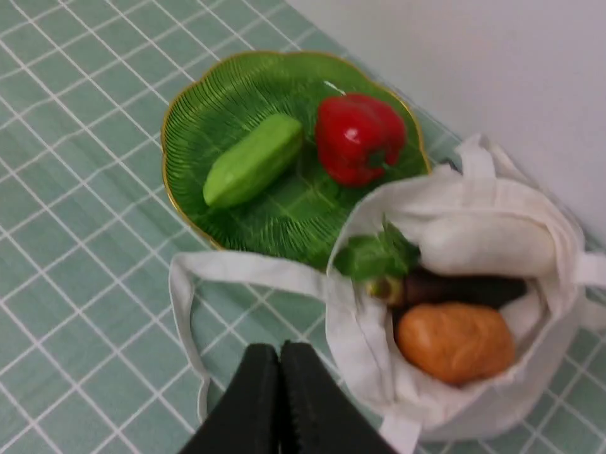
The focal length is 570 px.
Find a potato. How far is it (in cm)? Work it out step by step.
Position in the image: (453, 335)
Opposite edges: (399, 348), (513, 339)
Span in pixels = sqrt((513 - 399)^2 + (348 - 339)^2) = 114 px
Physical span ≈ 8.9 cm
Distance = focal length * physical span / span in pixels = 570 * 8.9 / 114 = 44.5 cm
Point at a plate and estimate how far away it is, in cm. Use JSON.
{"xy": [259, 84], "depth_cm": 57.8}
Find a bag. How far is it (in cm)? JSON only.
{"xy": [433, 412], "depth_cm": 40.1}
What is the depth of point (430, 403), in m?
0.411
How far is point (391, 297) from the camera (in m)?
0.444
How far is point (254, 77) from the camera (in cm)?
57.5
